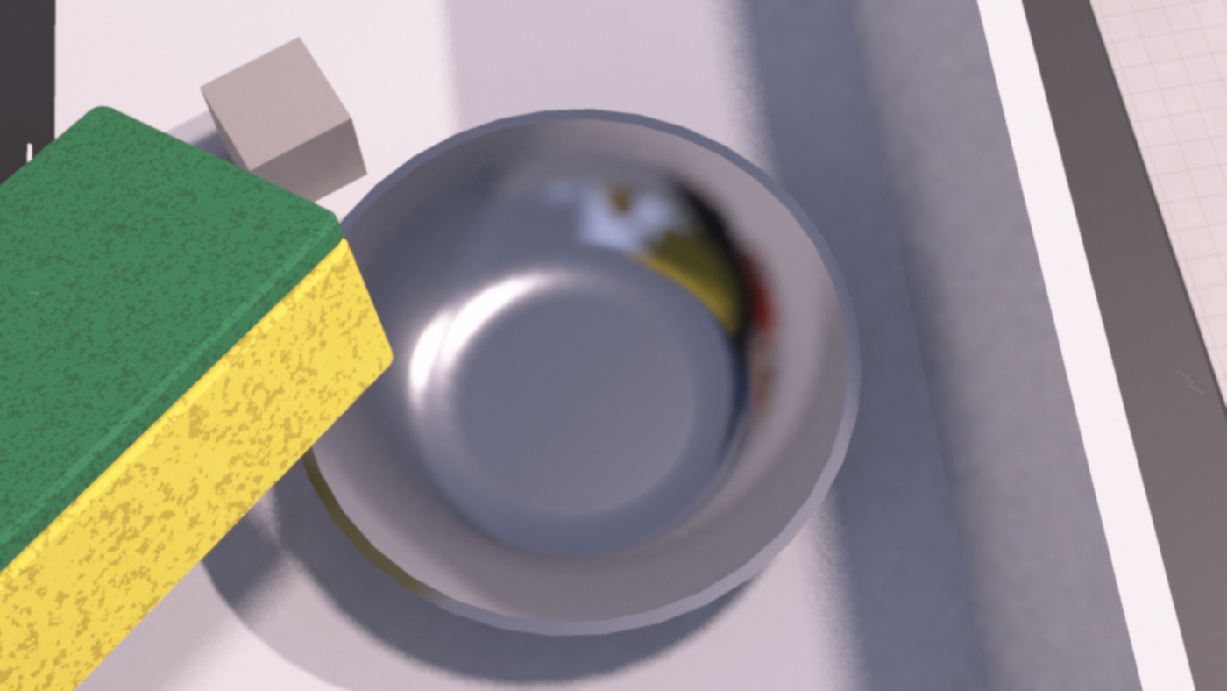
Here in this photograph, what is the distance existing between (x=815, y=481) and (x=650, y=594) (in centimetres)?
4.4

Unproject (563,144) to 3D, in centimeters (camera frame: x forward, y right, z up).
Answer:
(45.2, -1.2, 4.9)

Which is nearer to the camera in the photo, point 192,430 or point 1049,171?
point 192,430

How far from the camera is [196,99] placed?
491 millimetres

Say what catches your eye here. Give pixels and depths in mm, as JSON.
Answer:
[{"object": "cube", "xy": [287, 123], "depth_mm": 455}]

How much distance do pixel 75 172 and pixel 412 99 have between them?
6.15 inches

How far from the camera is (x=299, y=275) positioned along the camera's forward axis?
32.1cm

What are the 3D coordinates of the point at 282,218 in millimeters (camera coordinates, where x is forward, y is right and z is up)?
(326, -59, 22)

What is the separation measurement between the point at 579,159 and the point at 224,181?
5.33 inches

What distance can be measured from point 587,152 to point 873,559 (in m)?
0.12

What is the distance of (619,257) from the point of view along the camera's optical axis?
0.46m

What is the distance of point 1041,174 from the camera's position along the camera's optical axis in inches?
13.52

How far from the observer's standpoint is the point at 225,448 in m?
0.32

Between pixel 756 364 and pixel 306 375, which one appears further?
pixel 756 364

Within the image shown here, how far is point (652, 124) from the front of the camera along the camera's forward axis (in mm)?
447

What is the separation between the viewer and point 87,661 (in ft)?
1.03

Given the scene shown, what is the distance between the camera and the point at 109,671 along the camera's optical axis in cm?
42.8

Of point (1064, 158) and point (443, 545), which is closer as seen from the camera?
point (443, 545)
